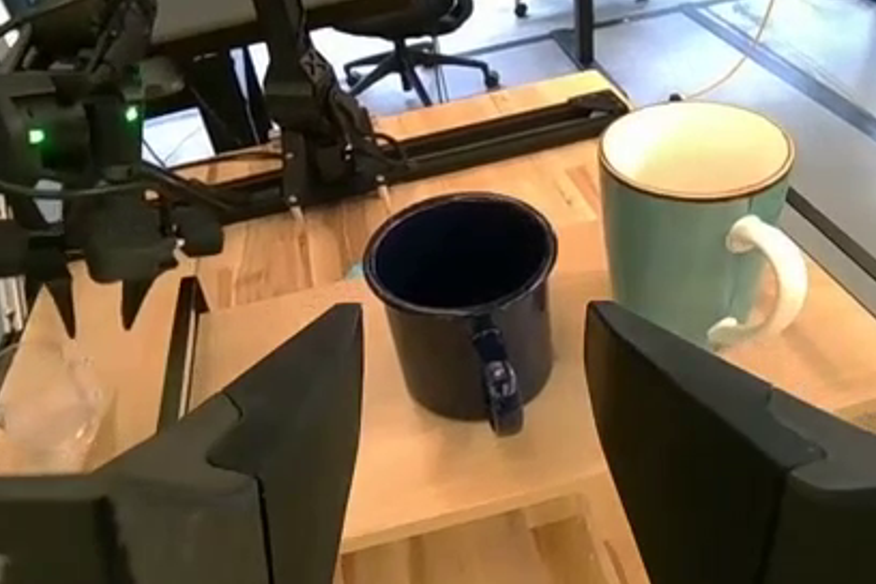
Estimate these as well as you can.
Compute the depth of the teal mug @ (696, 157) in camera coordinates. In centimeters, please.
The teal mug @ (696, 157) sits about 34.8 cm away.
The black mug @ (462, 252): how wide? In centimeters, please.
8.3 cm, roughly.
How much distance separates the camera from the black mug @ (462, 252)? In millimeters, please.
415 mm.
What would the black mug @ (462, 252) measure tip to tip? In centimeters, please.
Estimated 12.5 cm.
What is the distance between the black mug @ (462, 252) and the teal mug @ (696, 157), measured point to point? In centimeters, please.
I'd say 14.1 cm.
